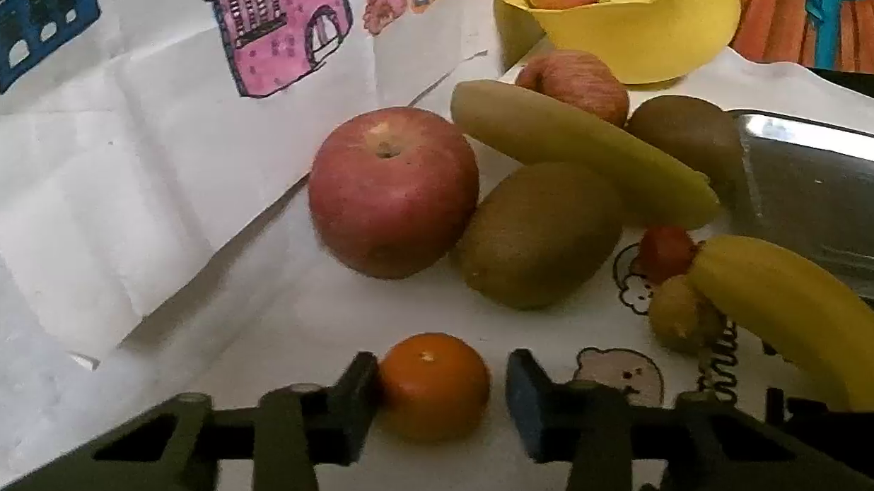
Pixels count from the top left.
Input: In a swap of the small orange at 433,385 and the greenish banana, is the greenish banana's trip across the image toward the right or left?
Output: left
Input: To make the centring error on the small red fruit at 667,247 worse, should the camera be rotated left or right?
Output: left
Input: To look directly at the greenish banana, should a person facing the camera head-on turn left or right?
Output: left
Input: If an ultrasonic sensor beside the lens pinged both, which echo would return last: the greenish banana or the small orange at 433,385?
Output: the greenish banana
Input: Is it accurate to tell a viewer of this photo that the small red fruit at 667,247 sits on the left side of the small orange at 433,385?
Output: no
